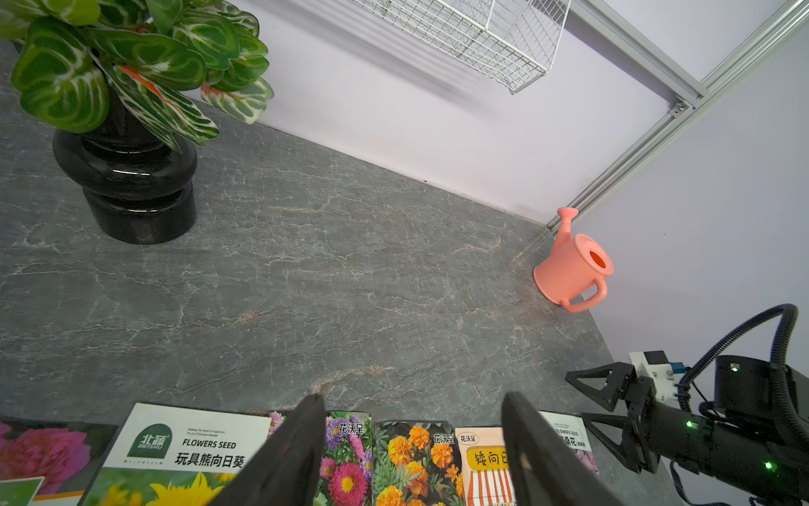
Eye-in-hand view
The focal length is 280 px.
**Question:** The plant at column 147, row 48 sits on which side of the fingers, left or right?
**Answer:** left

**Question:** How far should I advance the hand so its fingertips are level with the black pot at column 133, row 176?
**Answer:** roughly 8.2 inches

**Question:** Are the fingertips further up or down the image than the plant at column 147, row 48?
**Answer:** down

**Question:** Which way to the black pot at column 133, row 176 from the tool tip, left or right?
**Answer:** left

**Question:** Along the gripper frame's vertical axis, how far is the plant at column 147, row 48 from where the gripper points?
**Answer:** 4.4 inches up

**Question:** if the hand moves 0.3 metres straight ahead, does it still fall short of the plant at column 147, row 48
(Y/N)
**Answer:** N

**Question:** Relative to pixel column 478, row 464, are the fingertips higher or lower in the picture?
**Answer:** higher

